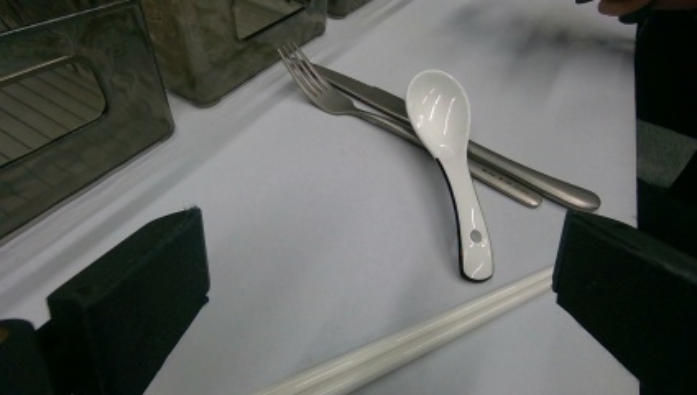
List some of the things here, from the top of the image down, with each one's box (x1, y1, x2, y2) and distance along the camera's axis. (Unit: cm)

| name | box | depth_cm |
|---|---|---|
| clear gray plastic bin | [0, 0, 174, 239] | 22.3 |
| clear gray plastic bin | [143, 0, 327, 107] | 20.8 |
| silver fork | [278, 43, 421, 145] | 26.3 |
| silver knife | [314, 64, 600, 211] | 21.0 |
| white spoon | [406, 71, 493, 281] | 22.1 |
| white chopstick | [258, 268, 552, 395] | 13.7 |

